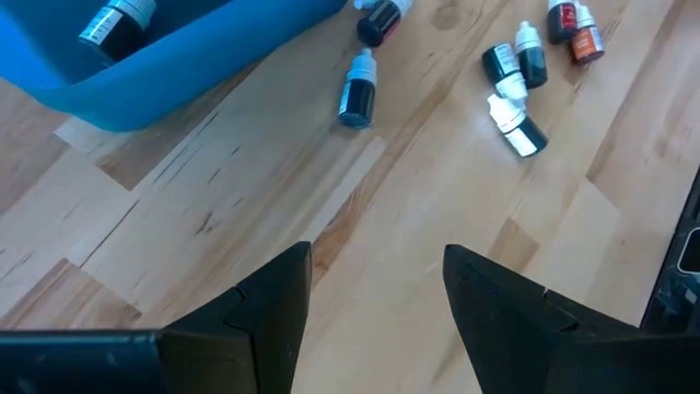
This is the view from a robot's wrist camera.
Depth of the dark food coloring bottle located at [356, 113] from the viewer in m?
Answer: About 0.198 m from the camera.
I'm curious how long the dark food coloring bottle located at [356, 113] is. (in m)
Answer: 0.050 m.
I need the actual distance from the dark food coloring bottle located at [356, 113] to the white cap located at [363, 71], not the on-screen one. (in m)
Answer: I get 0.027 m.
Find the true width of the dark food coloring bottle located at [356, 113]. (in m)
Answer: About 0.018 m across.
